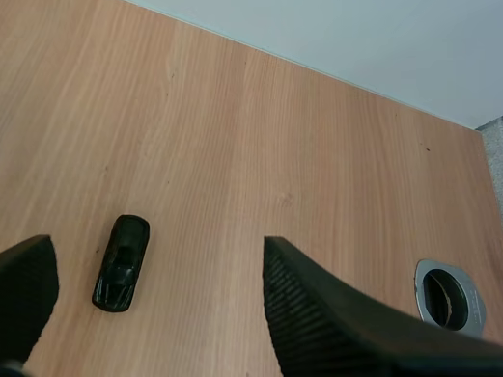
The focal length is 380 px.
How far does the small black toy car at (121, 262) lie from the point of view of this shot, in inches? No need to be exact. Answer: Around 10 inches.
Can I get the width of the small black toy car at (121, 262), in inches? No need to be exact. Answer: Around 1 inch.
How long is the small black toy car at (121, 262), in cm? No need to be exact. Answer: Around 7 centimeters.
